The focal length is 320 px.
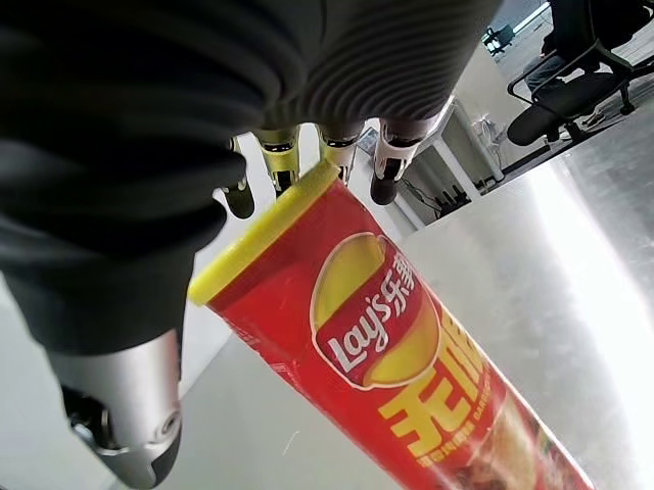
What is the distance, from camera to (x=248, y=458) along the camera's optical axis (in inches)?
16.10

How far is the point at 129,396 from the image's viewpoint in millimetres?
69

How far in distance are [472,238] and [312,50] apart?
0.459 m

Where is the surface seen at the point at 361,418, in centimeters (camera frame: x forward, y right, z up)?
(12.6, 1.9, -6.1)

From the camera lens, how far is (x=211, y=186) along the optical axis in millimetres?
63

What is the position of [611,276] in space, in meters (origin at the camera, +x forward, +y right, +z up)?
(0.261, 0.243, -0.012)

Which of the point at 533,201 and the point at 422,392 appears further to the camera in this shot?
the point at 533,201

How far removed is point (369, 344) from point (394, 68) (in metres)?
0.093

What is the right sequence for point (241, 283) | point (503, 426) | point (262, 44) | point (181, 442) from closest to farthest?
point (262, 44) < point (241, 283) < point (503, 426) < point (181, 442)

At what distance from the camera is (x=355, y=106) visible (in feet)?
0.267

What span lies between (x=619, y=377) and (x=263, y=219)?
244mm

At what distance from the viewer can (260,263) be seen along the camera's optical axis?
0.114 m

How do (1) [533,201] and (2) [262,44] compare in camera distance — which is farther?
(1) [533,201]

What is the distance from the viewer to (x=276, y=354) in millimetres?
118

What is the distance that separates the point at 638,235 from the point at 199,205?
0.366 m

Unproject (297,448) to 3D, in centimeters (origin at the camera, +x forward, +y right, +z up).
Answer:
(36.0, -1.5, -20.8)

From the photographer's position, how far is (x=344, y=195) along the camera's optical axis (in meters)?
0.123

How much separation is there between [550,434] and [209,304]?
177 mm

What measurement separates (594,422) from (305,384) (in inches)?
7.57

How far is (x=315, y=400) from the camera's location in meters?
0.125

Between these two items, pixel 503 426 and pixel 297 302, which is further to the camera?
pixel 503 426

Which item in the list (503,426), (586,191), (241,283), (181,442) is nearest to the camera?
(241,283)

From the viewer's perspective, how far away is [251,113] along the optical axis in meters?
0.064
